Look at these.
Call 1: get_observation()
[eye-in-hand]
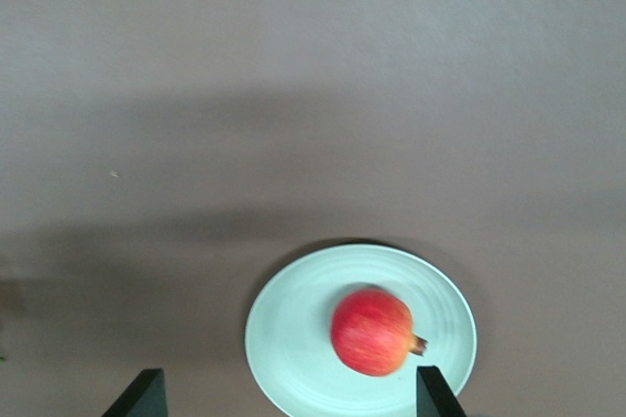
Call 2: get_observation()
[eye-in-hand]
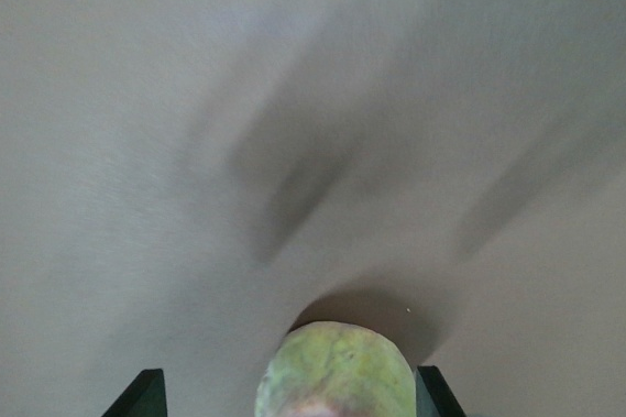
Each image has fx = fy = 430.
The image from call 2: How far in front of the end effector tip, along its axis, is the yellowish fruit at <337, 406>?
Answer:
1.8 cm.
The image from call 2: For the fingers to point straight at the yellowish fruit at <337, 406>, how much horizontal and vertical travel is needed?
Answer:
Right 1.9 cm / down 2.3 cm.
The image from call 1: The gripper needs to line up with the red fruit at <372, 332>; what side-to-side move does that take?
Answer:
Right 5.7 cm.
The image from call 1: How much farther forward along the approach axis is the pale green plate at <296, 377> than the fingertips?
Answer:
27.3 cm.
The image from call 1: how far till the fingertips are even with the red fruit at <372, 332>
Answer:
19.1 cm.
